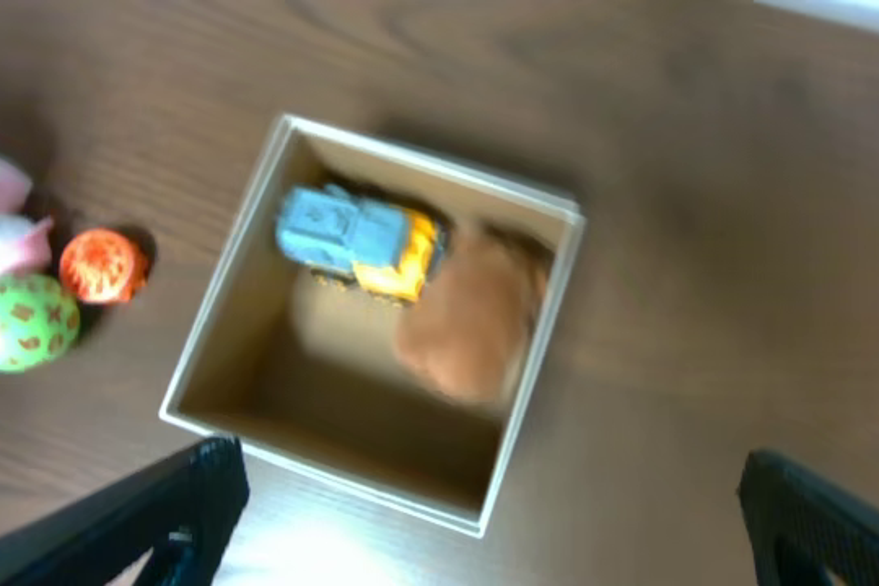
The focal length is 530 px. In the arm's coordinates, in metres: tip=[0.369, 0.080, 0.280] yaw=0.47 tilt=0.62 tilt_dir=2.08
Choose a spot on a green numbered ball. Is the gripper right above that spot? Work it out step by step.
Green numbered ball: at (25, 310)
Where the gripper would land: (502, 417)
Gap right in the image ≈ -0.312 m
Gap up in the image ≈ 0.068 m
Image right, in the arm's axes = (cos(yaw), sin(yaw)) = (cos(0.47), sin(0.47)) = (0.892, 0.453)
Image up, in the arm's axes = (-sin(yaw), cos(yaw)) = (-0.453, 0.892)
Move = gap right × image right + gap up × image up = -0.312 × (0.892, 0.453) + 0.068 × (-0.453, 0.892) = (-0.309, -0.081) m
Goal = tip + move = (0.369, 0.080) + (-0.309, -0.081) = (0.060, -0.001) m
Length of the move = √((-0.309)² + (-0.081)²) = 0.319 m
Lined up (within 0.02 m)? 0.319 ≥ 0.02, so no
